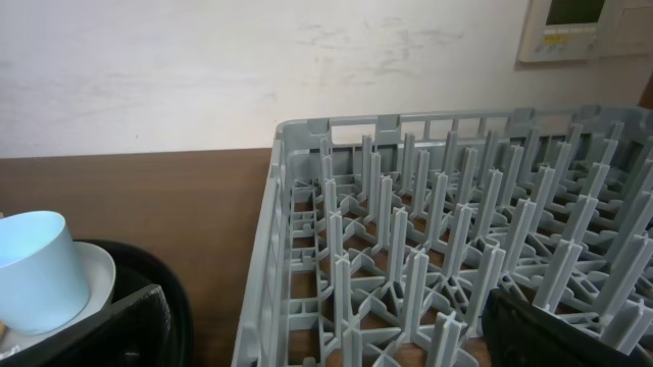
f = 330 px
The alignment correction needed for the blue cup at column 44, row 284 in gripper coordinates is 0.22 m to the left and 0.11 m down.
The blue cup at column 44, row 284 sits 0.27 m from the gripper's fingertips.
